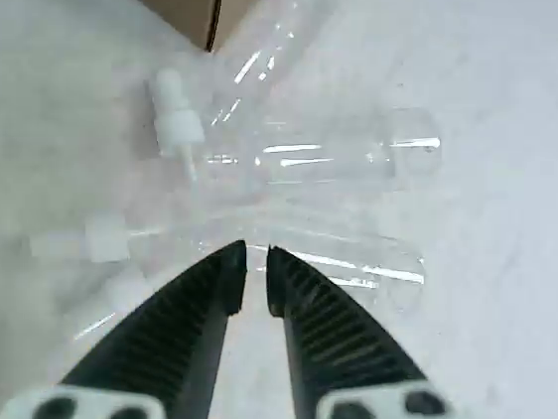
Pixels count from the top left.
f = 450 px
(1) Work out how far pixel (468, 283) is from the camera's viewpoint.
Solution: 25.3 centimeters
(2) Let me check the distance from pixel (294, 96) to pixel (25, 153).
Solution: 14.1 centimeters
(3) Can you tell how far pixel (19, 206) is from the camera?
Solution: 20.8 centimeters
